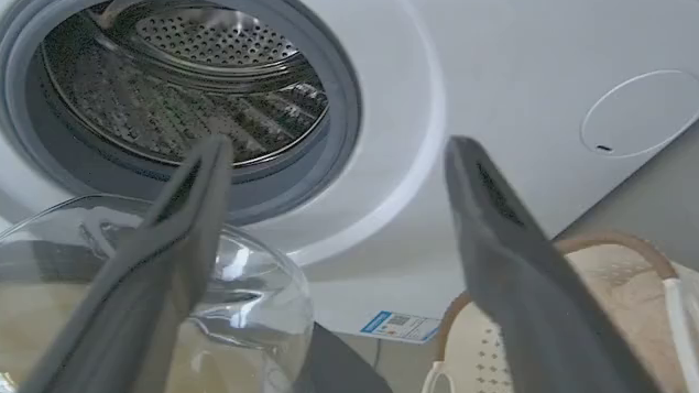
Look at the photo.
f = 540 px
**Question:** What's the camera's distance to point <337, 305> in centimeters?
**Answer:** 76.2

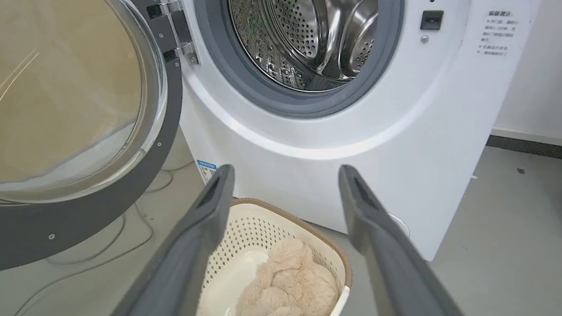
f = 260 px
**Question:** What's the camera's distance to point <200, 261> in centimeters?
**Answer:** 7.7

